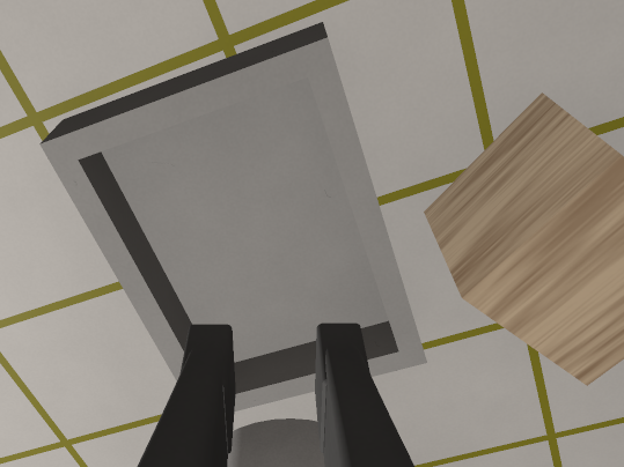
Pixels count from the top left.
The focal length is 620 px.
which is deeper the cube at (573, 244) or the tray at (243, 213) The tray.
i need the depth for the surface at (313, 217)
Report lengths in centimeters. 16.3 cm.
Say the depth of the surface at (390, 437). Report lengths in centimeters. 7.3 cm.
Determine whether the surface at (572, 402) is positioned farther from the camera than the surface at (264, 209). Yes.
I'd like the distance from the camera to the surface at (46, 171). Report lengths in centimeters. 15.6 cm.
